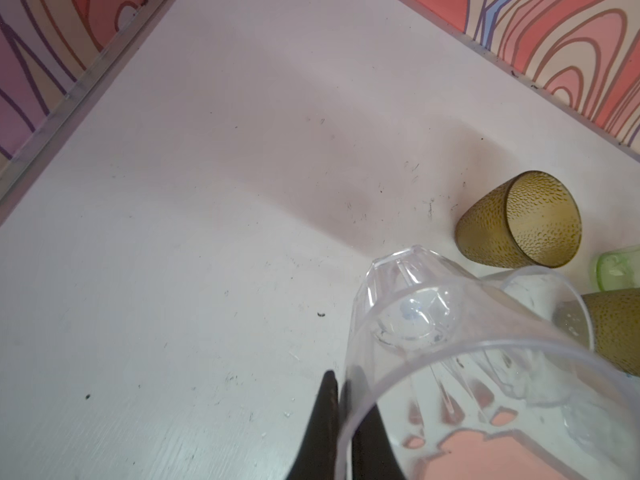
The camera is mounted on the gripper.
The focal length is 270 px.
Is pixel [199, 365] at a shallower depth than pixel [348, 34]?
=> Yes.
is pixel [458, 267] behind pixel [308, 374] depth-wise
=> Yes.
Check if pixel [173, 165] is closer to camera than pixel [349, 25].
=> Yes.
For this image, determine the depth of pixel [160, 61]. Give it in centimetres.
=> 25.4 centimetres.
